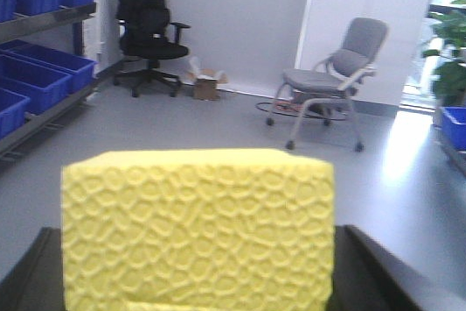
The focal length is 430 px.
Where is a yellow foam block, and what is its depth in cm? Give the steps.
Location: (197, 250)
Endpoints: (64, 255), (332, 255)
Size in the image = 332 - 64 = 268 px
Real size: about 5.3 cm
Depth = focal length * real size / size in the image = 430 * 5.3 / 268 = 8.5 cm
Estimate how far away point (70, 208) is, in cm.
8.3
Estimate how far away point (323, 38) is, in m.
3.83
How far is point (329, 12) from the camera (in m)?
3.75
